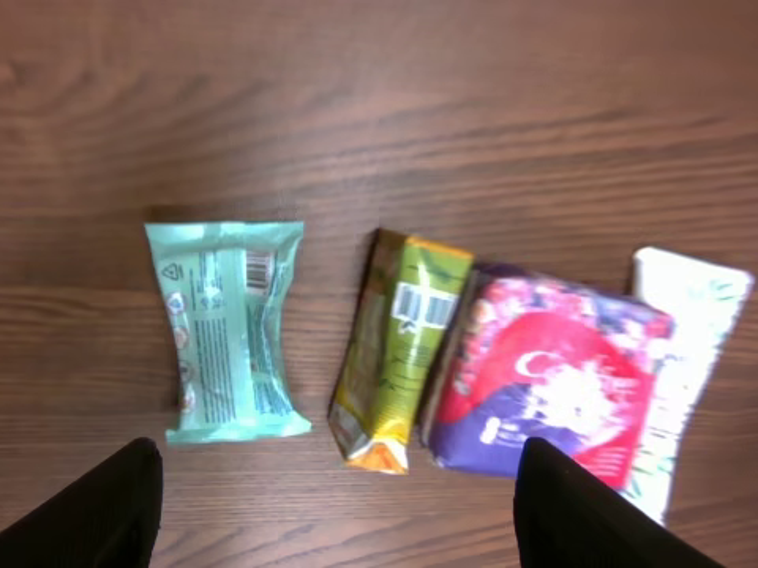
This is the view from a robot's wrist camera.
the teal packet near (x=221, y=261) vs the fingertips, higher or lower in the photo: higher
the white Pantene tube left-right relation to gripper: right
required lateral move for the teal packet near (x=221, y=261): left
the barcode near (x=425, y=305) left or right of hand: right
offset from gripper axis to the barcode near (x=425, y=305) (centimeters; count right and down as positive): (4.9, 5.4)
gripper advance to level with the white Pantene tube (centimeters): 23.3
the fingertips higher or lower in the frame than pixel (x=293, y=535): higher
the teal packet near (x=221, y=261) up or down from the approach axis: down
